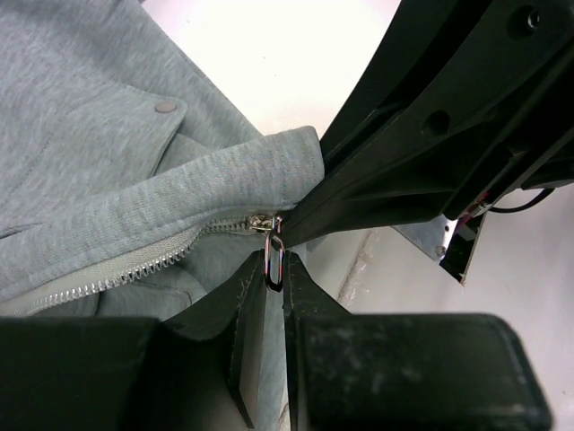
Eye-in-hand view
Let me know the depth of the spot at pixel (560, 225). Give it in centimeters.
47.5 centimeters
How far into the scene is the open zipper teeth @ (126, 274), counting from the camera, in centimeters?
12.4 centimeters
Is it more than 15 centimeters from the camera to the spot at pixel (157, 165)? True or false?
True
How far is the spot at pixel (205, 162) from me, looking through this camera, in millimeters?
132 millimeters
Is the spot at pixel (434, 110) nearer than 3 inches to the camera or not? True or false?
False
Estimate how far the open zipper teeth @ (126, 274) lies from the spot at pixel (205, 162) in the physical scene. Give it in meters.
0.049 meters
